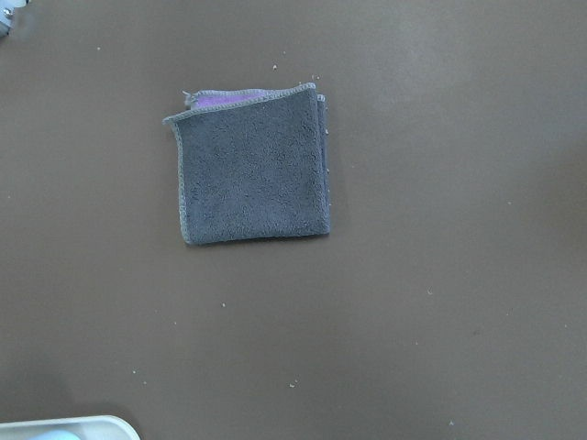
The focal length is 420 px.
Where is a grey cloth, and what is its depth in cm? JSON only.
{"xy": [251, 151], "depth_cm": 35.4}
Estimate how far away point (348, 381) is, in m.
0.33
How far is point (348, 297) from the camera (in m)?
0.34
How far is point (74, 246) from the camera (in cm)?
38.0
